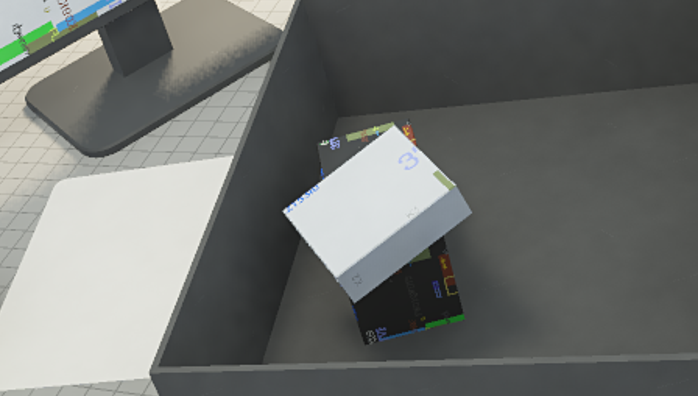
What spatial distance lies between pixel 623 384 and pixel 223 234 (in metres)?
0.282

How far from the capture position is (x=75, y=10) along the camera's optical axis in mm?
1137

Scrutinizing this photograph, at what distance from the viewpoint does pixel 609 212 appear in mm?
908

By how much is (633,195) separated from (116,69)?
523 millimetres

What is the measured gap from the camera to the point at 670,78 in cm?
100.1

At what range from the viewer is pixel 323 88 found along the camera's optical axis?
3.432 feet

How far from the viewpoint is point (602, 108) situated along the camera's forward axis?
100.3cm

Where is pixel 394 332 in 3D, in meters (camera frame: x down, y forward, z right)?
(0.088, 0.858, 0.030)

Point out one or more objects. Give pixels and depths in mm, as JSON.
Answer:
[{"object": "box", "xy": [377, 212], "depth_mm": 790}]

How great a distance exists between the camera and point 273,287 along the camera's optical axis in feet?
2.963

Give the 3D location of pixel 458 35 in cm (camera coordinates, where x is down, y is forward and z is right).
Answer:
(-12.4, 100.8, 8.4)

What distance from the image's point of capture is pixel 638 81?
1.008 m

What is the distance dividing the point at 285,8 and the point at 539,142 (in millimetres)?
361

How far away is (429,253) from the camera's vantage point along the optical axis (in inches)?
32.37
